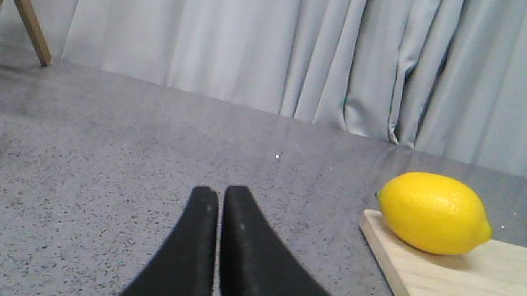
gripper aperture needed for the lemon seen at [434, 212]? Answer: Around 72mm across.
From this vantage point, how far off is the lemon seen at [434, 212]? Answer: It's 385mm away.
